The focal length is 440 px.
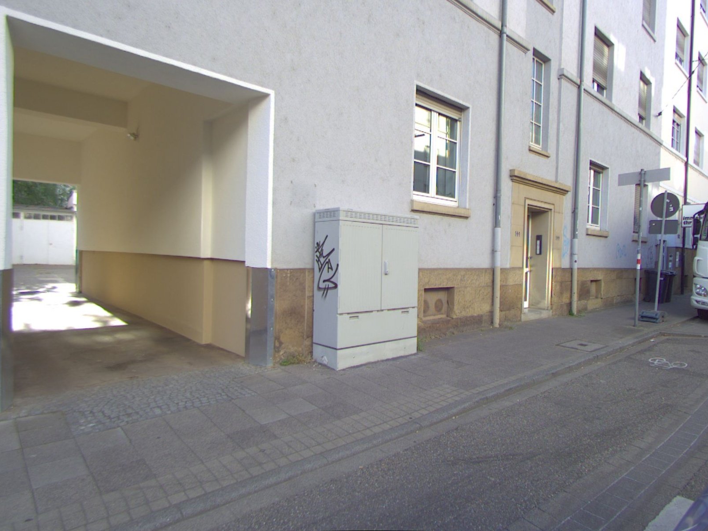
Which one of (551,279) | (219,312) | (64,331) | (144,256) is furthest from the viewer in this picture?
(551,279)

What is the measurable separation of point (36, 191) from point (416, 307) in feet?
117

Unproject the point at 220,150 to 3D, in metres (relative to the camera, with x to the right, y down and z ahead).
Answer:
(-1.84, -1.53, 6.14)

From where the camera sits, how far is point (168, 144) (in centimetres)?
734

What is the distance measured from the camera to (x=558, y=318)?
9.30 metres

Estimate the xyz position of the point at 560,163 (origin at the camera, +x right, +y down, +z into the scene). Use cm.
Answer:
(481, -226, 993)

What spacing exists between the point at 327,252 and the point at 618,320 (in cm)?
748

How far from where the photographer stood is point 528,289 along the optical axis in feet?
33.3

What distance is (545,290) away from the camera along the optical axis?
389 inches

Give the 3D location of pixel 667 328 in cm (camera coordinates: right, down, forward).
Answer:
(643, 124, 870)

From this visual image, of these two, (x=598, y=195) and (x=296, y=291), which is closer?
(x=296, y=291)

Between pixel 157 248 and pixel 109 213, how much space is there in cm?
343

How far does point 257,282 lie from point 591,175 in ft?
31.4

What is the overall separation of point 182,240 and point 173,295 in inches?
40.3

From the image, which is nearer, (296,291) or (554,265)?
(296,291)

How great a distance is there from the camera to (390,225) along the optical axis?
563 centimetres

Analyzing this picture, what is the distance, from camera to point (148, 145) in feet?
26.8

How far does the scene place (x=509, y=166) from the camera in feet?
27.8

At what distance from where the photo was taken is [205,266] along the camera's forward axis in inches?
254

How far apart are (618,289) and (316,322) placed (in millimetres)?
10836

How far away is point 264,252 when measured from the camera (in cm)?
521

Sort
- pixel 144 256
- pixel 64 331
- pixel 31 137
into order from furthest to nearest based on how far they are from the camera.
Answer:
pixel 31 137, pixel 144 256, pixel 64 331

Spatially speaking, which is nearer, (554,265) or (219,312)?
(219,312)
